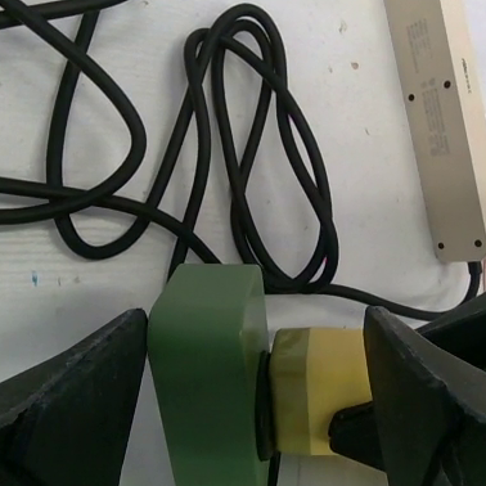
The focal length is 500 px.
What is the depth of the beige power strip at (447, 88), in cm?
34.9
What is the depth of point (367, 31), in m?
0.362
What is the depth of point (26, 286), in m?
0.225
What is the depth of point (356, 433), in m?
0.163
